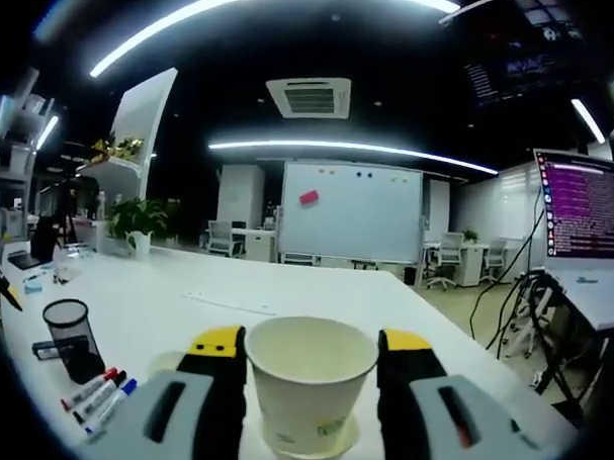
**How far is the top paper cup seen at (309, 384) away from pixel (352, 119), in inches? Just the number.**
137.9

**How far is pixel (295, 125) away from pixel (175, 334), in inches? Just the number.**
144.0

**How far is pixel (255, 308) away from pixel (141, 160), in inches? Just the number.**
51.6

